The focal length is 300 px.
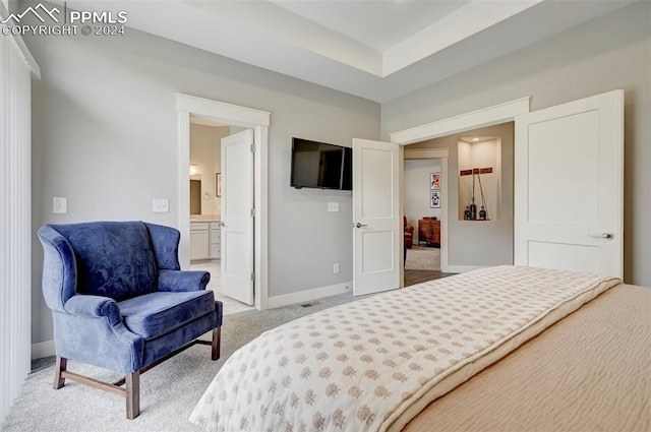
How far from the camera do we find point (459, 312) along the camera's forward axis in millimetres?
1103

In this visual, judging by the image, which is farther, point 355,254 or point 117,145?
point 355,254

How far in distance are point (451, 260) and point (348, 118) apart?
3.19 m

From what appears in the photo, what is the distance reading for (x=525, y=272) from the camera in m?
1.76

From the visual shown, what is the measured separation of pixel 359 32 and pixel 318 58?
0.52m

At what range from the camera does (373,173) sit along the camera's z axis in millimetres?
4051

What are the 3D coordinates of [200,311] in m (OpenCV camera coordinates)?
(-0.83, 0.64, 2.03)

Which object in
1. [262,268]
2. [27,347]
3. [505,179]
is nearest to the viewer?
[27,347]

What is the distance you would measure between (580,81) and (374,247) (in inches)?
103

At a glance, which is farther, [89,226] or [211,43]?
[211,43]

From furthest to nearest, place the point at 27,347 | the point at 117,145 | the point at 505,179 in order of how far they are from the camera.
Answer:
the point at 505,179 → the point at 117,145 → the point at 27,347

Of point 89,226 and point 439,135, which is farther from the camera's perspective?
point 439,135

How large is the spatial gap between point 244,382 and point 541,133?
313cm

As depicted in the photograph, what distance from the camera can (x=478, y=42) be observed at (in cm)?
285

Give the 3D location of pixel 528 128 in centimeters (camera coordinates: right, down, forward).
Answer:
(190, -82, 284)

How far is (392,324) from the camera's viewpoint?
979 millimetres

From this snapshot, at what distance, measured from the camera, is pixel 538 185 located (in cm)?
277

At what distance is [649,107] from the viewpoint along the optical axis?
228cm

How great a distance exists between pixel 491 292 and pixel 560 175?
1.93m

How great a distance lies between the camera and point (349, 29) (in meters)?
3.13

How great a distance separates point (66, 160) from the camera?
2359mm

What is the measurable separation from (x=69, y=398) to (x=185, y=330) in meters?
0.69

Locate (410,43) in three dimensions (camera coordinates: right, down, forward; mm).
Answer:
(919, -1871, 3283)
